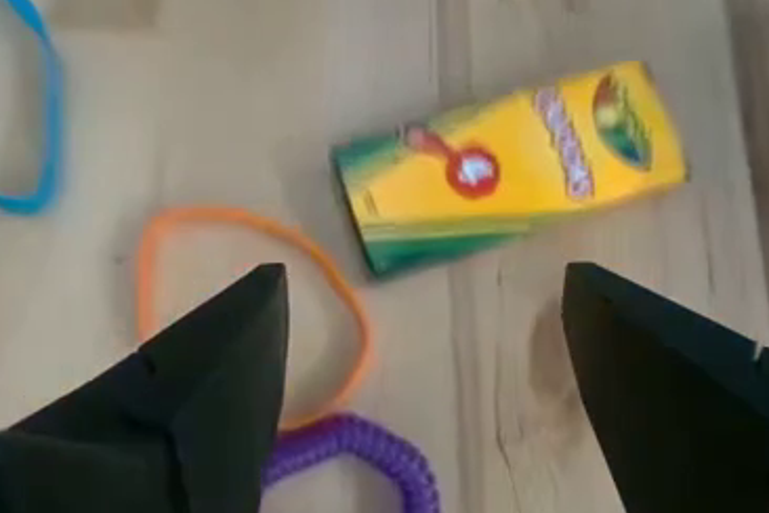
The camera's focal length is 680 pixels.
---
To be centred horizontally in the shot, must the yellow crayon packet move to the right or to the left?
left
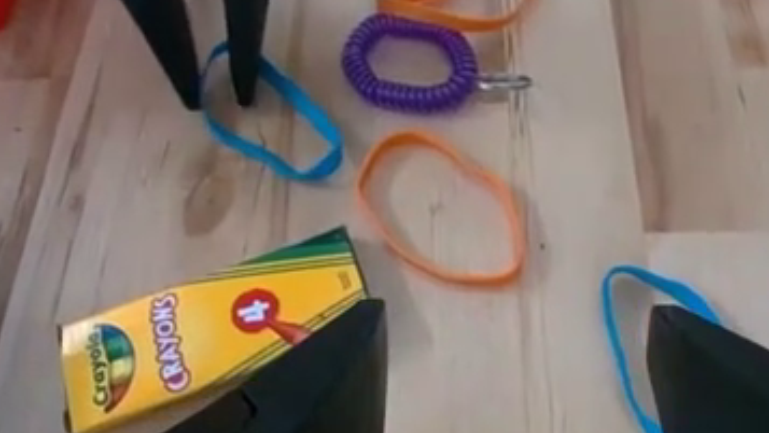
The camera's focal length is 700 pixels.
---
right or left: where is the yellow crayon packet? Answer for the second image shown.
left
